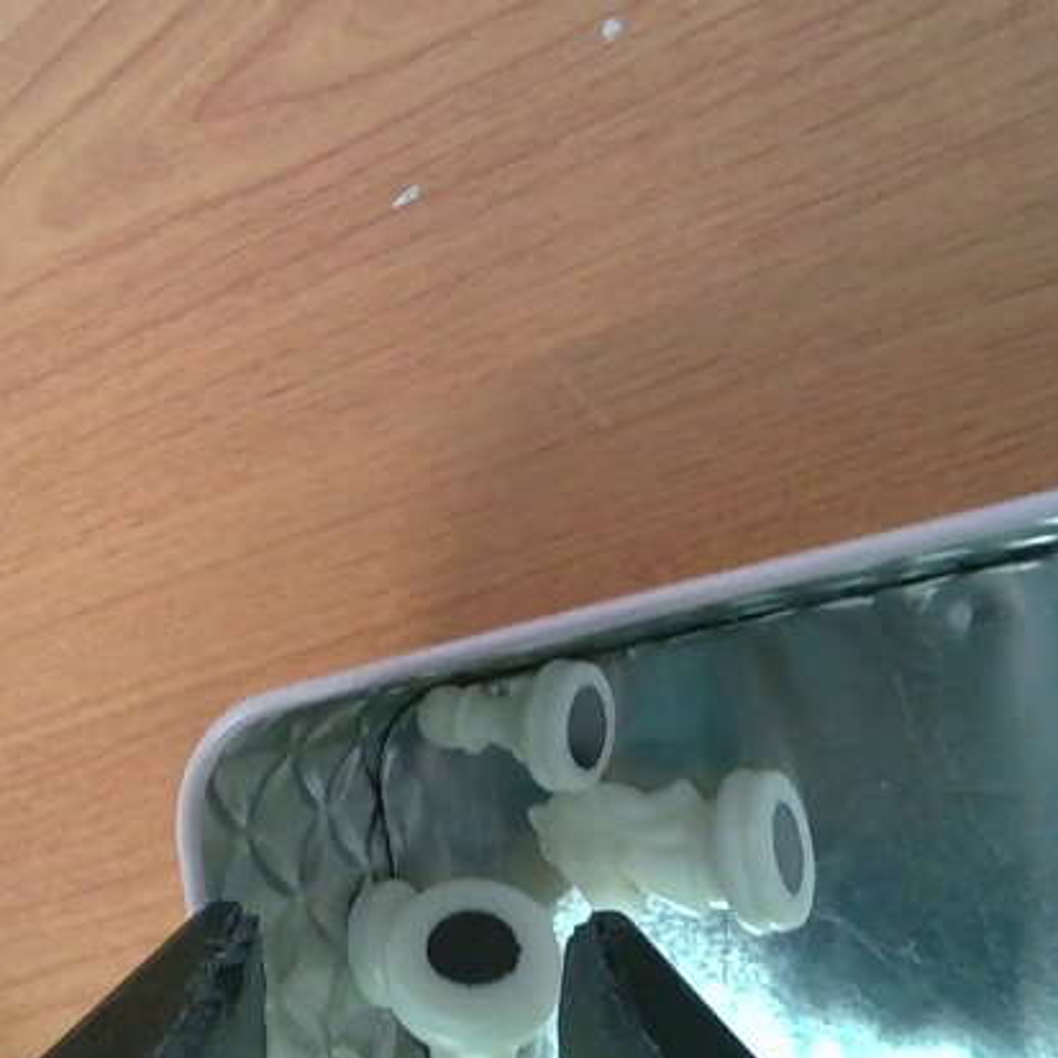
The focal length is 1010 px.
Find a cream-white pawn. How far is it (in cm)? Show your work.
Position in the image: (457, 959)
Opposite edges: (402, 1024), (549, 921)
Span in pixels = √((549 - 402)² + (1024 - 921)²) = 179 px
Real span ≈ 2.0 cm
Distance from the camera = focal length · real span / span in pixels = 1010 · 2.0 / 179 = 11.3 cm
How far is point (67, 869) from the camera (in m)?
0.169
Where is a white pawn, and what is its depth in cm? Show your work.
Position in the image: (736, 851)
Opposite edges: (562, 871), (810, 846)
Span in pixels = √((810 - 562)² + (871 - 846)²) = 249 px
Real span ≈ 2.8 cm
Distance from the camera = focal length · real span / span in pixels = 1010 · 2.8 / 249 = 11.4 cm
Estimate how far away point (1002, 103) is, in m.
0.116
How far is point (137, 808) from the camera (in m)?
0.163
